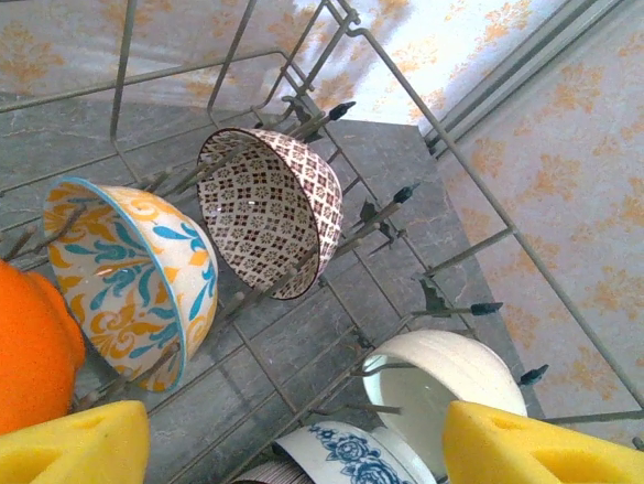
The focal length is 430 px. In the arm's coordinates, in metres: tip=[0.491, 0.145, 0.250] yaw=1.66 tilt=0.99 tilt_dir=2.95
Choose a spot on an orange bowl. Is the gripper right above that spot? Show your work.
Orange bowl: pixel (11, 341)
Going straight down, the gripper lands at: (159, 461)
Gap right in the image ~ -0.077 m
Gap up in the image ~ 0.036 m
Image right, in the arm's axes = (cos(yaw), sin(yaw)) = (cos(1.66), sin(1.66)) = (-0.089, 0.996)
Image up, in the arm's axes = (-sin(yaw), cos(yaw)) = (-0.996, -0.089)
Move = gap right * image right + gap up * image up = -0.077 * (-0.089, 0.996) + 0.036 * (-0.996, -0.089) = (-0.029, -0.080) m
New position = tip + move = (0.491, 0.145) + (-0.029, -0.080) = (0.462, 0.065) m
Distance to move = sqrt((-0.029)**2 + (-0.080)**2) = 0.085 m
Lined up (within 0.02 m)? 0.085 >= 0.02, so no
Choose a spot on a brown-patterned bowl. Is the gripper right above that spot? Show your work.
Brown-patterned bowl: pixel (271, 203)
Going straight down, the gripper lands at: (159, 461)
Gap right in the image ~ 0.050 m
Gap up in the image ~ 0.177 m
Image right, in the arm's axes = (cos(yaw), sin(yaw)) = (cos(1.66), sin(1.66)) = (-0.089, 0.996)
Image up, in the arm's axes = (-sin(yaw), cos(yaw)) = (-0.996, -0.089)
Move = gap right * image right + gap up * image up = 0.050 * (-0.089, 0.996) + 0.177 * (-0.996, -0.089) = (-0.181, 0.034) m
New position = tip + move = (0.491, 0.145) + (-0.181, 0.034) = (0.310, 0.179) m
Distance to move = sqrt((-0.181)**2 + 0.034**2) = 0.184 m
Lined up (within 0.02 m)? 0.184 >= 0.02, so no
